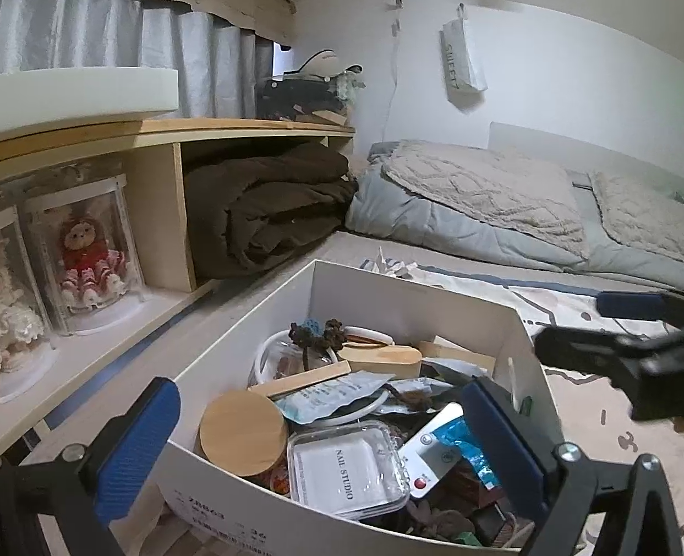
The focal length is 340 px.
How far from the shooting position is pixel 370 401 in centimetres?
24.9

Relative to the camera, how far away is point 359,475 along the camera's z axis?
0.20 meters

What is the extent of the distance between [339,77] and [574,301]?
1.02 meters

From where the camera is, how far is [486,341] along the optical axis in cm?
38.9

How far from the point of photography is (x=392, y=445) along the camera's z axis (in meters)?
0.21

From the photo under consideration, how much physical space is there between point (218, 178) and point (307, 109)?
770 millimetres

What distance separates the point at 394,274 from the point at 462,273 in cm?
18.6

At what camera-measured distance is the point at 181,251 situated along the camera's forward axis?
1.620 ft

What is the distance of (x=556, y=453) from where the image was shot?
6.4cm

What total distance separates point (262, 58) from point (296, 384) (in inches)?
51.54

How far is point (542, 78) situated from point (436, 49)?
0.45 metres

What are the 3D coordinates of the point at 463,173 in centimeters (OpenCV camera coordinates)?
(37.4, -31.7, 95.4)

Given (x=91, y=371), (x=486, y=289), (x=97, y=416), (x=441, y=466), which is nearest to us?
(x=441, y=466)

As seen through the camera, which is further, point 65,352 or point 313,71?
point 313,71

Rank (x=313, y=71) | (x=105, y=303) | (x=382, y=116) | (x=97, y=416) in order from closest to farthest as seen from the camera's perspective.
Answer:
(x=97, y=416) → (x=105, y=303) → (x=313, y=71) → (x=382, y=116)

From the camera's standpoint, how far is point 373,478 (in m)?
0.19

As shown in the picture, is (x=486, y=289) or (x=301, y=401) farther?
(x=486, y=289)

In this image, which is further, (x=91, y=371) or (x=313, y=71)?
(x=313, y=71)

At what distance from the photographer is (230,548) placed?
0.18 meters

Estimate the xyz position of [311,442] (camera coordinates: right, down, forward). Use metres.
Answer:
(-0.020, 0.117, 0.220)

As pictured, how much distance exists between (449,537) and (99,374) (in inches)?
17.32

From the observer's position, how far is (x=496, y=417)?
0.09m

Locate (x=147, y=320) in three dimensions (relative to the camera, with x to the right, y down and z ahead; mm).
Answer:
(-286, 62, 439)
